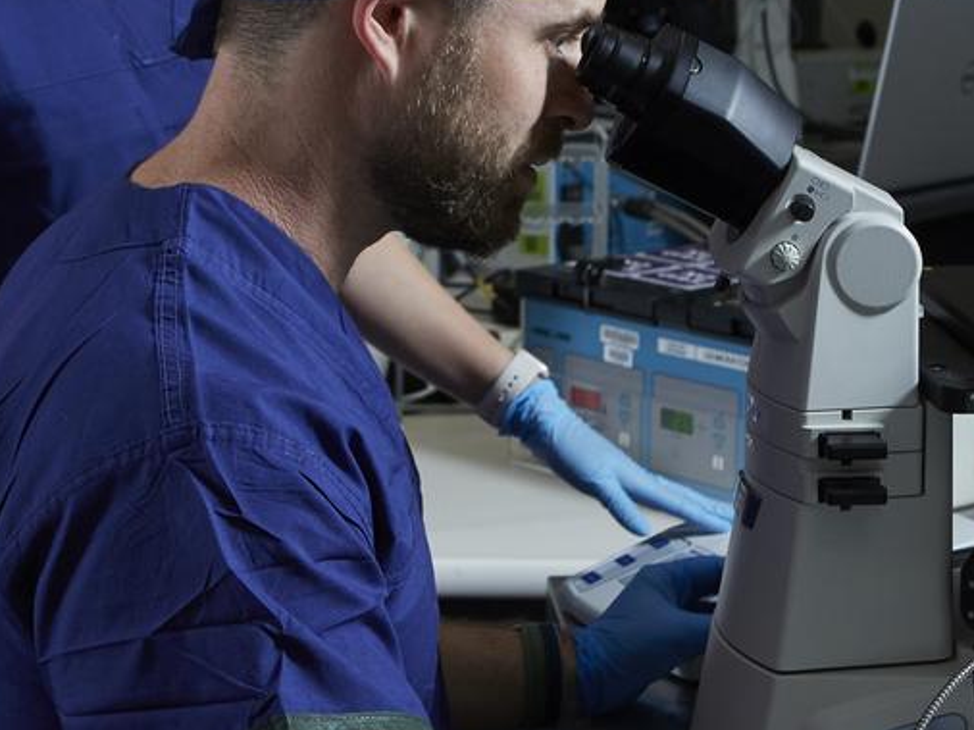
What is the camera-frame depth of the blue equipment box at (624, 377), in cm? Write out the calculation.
Opposite edges: (694, 247), (694, 487)
Real size across the view ≈ 21.6 cm
Size in pixels = 487 - 247 = 240 px
Focal length ≈ 2320 px
Distance = focal length * real size / size in pixels = 2320 * 21.6 / 240 = 208.8 cm
